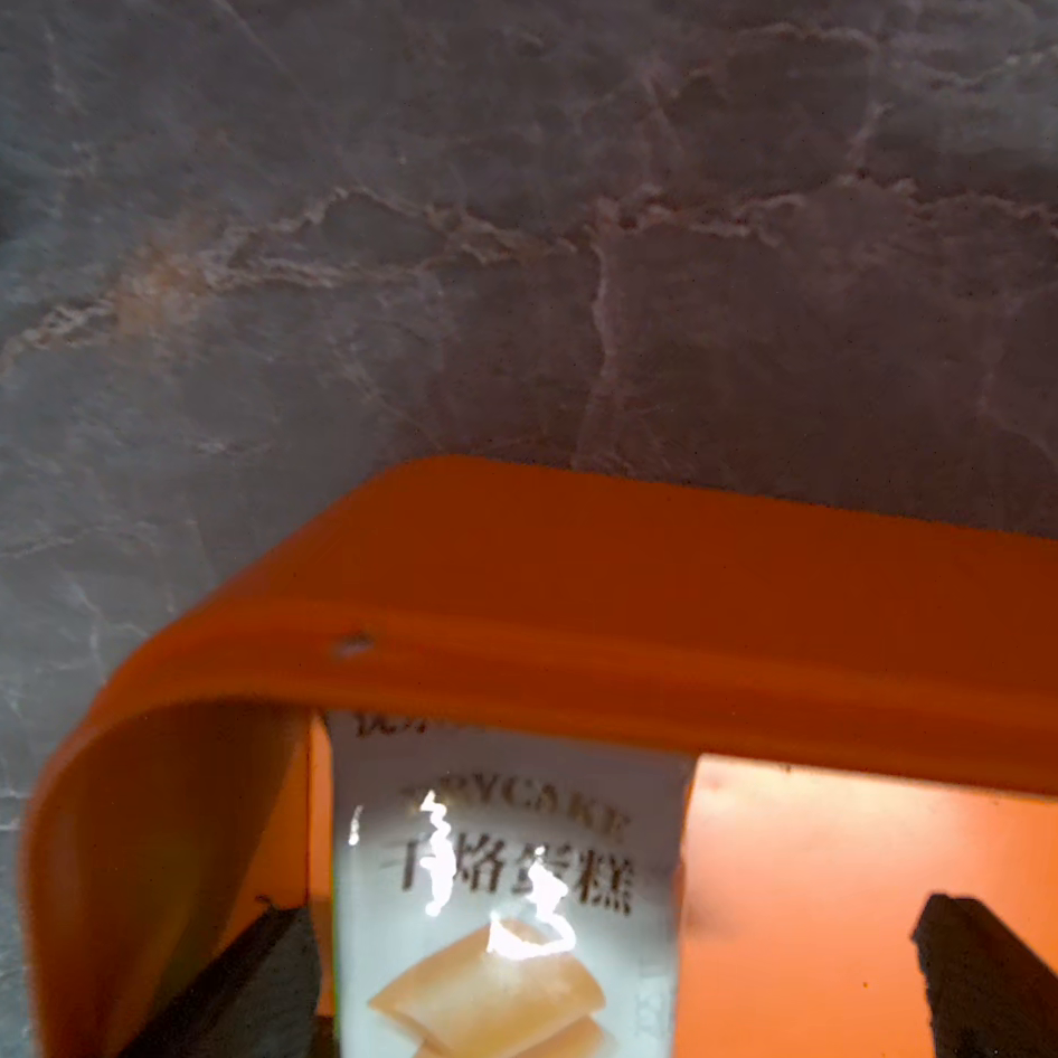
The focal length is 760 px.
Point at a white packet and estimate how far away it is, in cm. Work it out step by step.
Pixel: (506, 842)
Endpoints: (335, 932), (677, 956)
Size in pixels = sqrt((677 - 335)^2 + (956 - 932)^2) = 343 px
Physical size ≈ 4.1 cm
Depth = focal length * physical size / size in pixels = 760 * 4.1 / 343 = 9.1 cm
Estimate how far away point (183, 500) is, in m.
0.11
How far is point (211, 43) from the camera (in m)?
0.10
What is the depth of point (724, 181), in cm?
9.8
